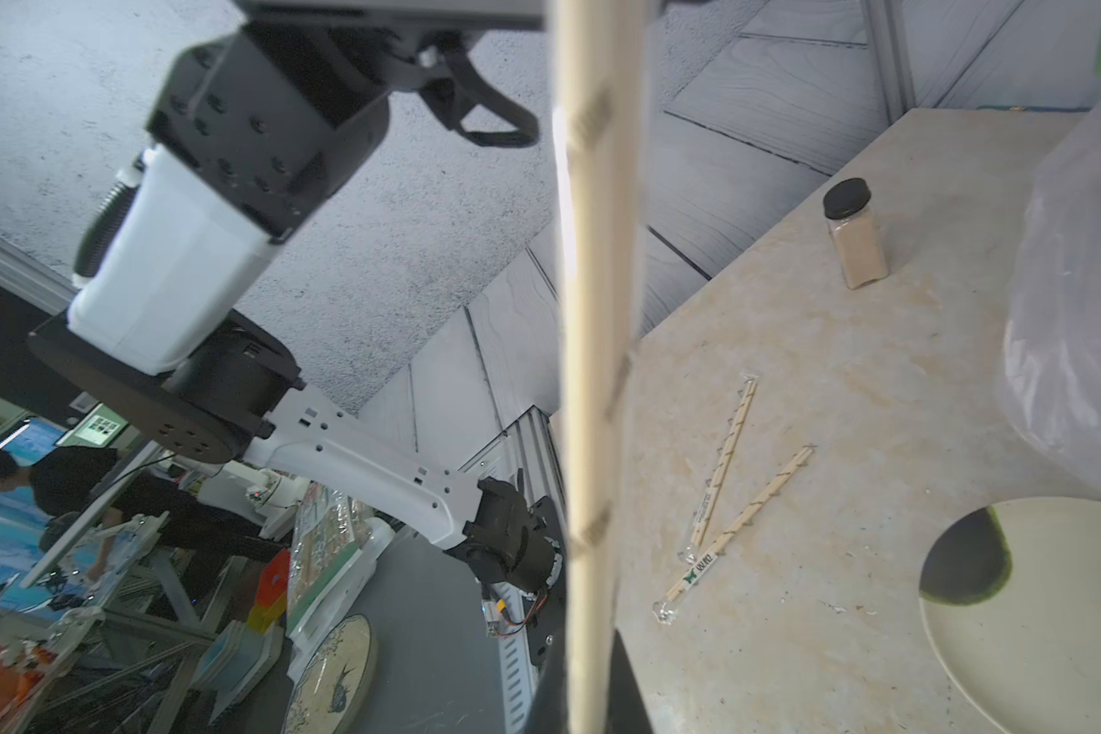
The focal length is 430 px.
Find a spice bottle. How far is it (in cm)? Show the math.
Position in the image: (848, 212)
Endpoints: (841, 181), (870, 281)
Apparent size = √((870 - 841)² + (281 - 181)²) = 104 px
Real size ≈ 10.7 cm
Distance from the camera = focal length × real size / apparent size = 430 × 10.7 / 104 = 44.2 cm
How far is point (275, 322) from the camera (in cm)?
58.0
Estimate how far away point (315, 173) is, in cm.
18.1
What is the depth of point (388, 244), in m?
0.565
